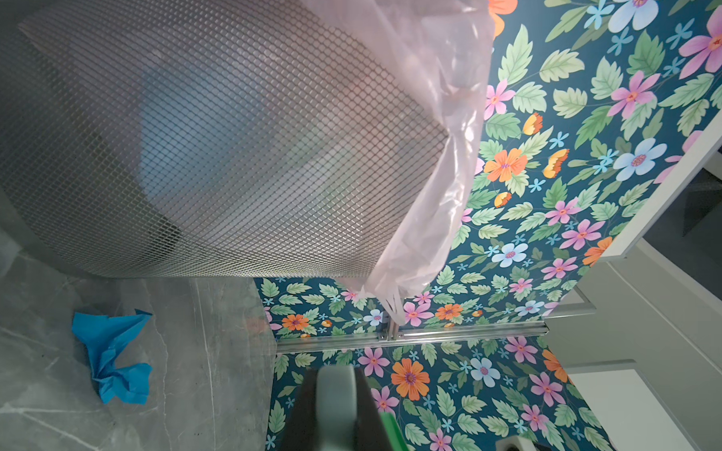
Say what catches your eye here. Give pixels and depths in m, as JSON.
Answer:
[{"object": "pale handle", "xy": [336, 403], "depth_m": 0.069}]

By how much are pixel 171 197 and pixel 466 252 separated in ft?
2.31

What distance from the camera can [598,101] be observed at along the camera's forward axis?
1.719ft

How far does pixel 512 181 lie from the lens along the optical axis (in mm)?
614

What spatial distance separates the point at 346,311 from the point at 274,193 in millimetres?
746

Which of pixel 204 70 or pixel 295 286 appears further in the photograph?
pixel 295 286

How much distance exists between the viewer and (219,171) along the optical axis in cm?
15.5

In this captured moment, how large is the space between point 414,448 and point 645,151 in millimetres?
833

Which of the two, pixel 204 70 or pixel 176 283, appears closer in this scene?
pixel 204 70

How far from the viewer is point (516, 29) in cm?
44.3

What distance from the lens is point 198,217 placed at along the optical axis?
0.17 metres

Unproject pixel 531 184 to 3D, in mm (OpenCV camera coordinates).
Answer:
(368, -83, 623)

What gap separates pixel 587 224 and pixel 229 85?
84.7cm

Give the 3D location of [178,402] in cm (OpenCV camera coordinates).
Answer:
(-23.1, 20.9, 31.4)

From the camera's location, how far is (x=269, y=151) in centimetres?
14.9

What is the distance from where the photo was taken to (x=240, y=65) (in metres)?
0.14

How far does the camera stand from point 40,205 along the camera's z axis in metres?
0.15

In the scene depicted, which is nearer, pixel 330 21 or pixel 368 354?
pixel 330 21
